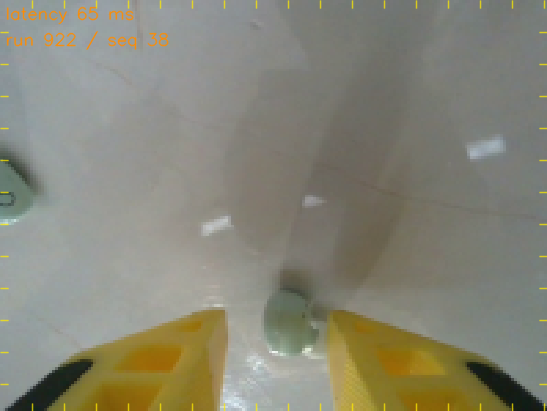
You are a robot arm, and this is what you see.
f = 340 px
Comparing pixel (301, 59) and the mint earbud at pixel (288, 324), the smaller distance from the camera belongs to pixel (301, 59).
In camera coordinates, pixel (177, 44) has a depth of 7.2 centimeters.
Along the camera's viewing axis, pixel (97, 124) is 8.7 centimeters out.
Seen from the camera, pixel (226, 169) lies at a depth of 8.6 centimeters.
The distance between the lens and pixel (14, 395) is 19.8 centimeters.
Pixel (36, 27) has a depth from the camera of 7.6 centimeters.
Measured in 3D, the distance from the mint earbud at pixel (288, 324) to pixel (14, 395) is 20.1 centimeters.
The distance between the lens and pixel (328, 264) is 9.7 centimeters.
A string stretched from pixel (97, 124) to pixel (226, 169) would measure 3.6 centimeters.
